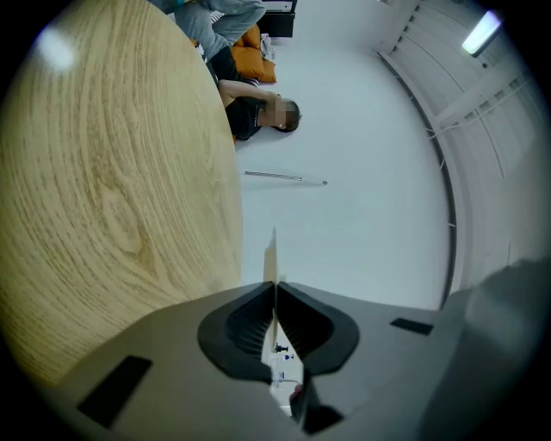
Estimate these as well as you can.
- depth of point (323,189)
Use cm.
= 78.7
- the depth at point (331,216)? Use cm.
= 77.6
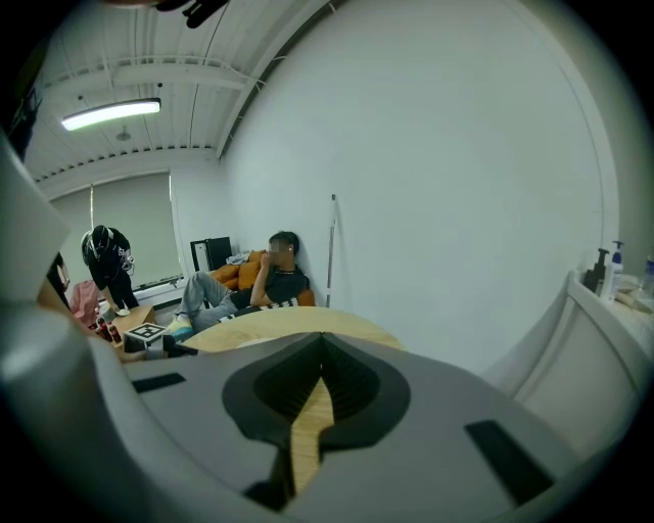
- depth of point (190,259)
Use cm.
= 234.2
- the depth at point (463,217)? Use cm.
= 41.1
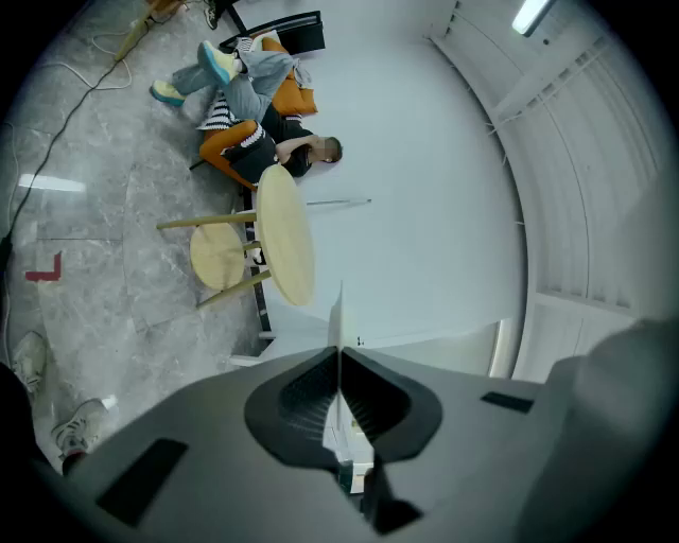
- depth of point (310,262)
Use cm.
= 81.5
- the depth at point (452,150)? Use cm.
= 107.4
